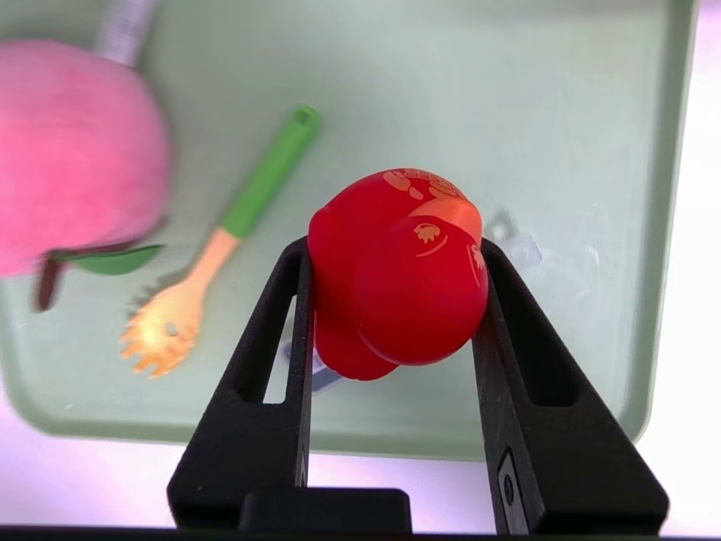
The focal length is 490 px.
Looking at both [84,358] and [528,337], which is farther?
[84,358]

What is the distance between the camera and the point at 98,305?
292mm

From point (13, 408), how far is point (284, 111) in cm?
27.1

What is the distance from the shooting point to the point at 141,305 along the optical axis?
28.8 cm

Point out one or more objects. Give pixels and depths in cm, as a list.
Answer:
- small red duck [398,273]: 8.9 cm

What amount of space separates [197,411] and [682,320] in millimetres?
277

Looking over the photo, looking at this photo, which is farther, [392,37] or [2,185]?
[392,37]

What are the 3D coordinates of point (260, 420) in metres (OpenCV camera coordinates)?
(-0.014, 0.022, 0.070)

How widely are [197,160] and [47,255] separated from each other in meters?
0.089

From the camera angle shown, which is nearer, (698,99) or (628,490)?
(628,490)

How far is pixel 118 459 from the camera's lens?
0.318 m

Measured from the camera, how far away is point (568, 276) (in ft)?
0.831

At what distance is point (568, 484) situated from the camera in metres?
0.062

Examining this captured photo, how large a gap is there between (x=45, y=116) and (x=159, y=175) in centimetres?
5.1

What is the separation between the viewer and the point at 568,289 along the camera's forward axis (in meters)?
0.255

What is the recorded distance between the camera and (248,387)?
77mm

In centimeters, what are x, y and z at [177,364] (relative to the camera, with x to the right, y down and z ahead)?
(-10.8, 5.6, 28.4)

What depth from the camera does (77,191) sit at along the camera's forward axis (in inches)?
7.86
